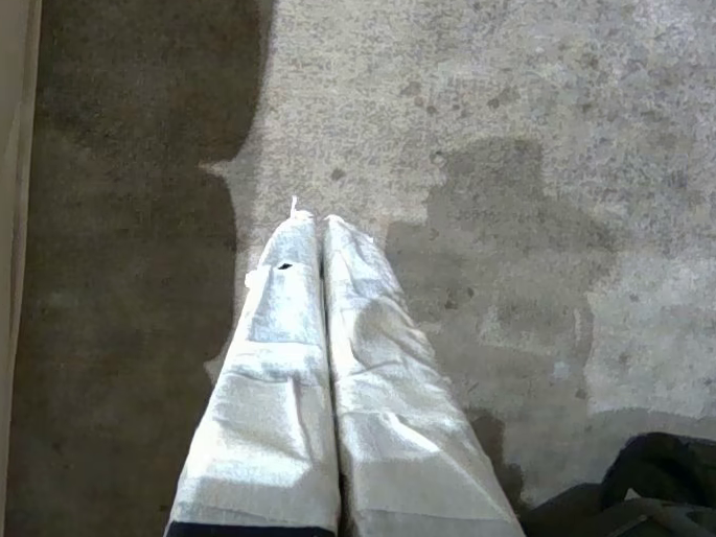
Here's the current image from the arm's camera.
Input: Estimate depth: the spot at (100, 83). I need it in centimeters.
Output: 49.5 cm.
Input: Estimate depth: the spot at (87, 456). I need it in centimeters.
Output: 52.5 cm.
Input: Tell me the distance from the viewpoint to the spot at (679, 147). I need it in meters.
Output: 0.569 m.
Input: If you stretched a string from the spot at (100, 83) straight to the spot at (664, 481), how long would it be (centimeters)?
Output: 52.0 cm.
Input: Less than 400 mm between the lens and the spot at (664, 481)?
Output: No.
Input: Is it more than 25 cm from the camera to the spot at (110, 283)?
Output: Yes.
